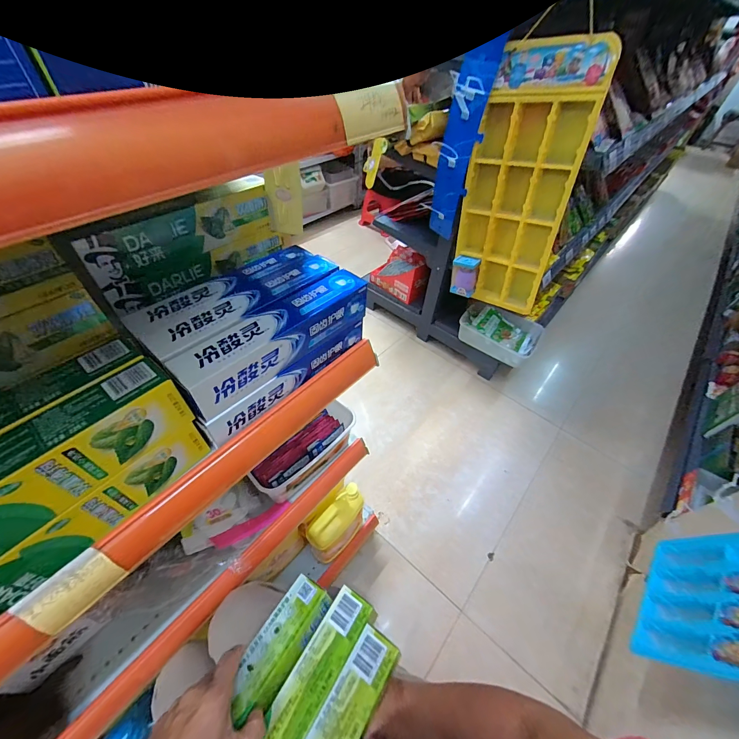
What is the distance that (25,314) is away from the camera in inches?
12.48

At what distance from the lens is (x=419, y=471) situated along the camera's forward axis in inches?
49.01

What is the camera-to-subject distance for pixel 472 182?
33.81 inches

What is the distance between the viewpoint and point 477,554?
1.025 meters

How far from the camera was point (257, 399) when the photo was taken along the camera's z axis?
35.5 cm

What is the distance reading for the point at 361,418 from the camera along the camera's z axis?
1455 millimetres

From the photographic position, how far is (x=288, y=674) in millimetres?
340

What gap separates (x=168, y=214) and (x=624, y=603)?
124.7 centimetres

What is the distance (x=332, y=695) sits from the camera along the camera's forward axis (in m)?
0.322

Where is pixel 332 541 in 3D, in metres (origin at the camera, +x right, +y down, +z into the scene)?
(-0.085, 0.391, 0.741)

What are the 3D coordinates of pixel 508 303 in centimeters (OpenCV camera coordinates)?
(46.3, -21.9, 108.8)

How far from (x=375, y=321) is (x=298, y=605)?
1.445m

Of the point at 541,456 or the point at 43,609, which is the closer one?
the point at 43,609

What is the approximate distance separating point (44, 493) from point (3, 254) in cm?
22.3

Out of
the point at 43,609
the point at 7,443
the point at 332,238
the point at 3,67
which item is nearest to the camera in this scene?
the point at 3,67

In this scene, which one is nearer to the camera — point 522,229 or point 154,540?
point 154,540

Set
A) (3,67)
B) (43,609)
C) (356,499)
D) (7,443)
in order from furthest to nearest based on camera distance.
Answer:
(356,499), (43,609), (7,443), (3,67)

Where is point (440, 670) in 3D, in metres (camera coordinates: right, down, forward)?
(0.173, 0.730, 0.790)

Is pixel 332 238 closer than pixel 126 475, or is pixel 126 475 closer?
pixel 126 475

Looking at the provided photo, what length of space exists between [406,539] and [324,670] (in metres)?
0.786

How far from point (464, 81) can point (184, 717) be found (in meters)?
1.047

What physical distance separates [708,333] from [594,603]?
1050 mm

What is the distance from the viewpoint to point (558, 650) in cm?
80.4
